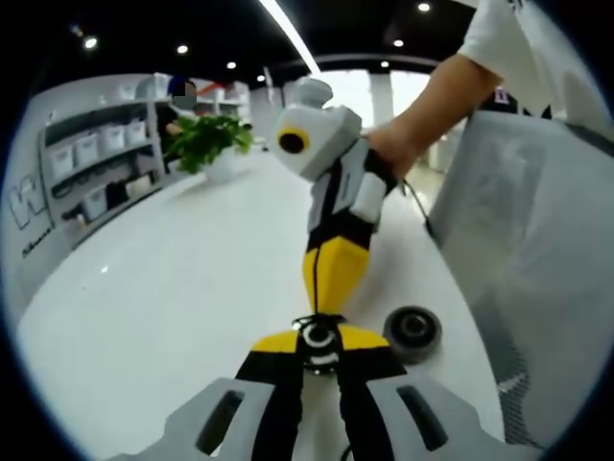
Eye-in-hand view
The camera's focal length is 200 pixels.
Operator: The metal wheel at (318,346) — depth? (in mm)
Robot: Around 114 millimetres
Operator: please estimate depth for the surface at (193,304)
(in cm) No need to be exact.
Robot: Around 17 centimetres
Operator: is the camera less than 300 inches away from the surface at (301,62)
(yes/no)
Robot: Yes
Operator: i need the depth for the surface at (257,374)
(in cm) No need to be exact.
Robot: Around 6 centimetres
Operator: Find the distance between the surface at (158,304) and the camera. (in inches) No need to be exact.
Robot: Around 7 inches
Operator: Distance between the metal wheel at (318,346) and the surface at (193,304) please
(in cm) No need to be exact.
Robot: Around 14 centimetres
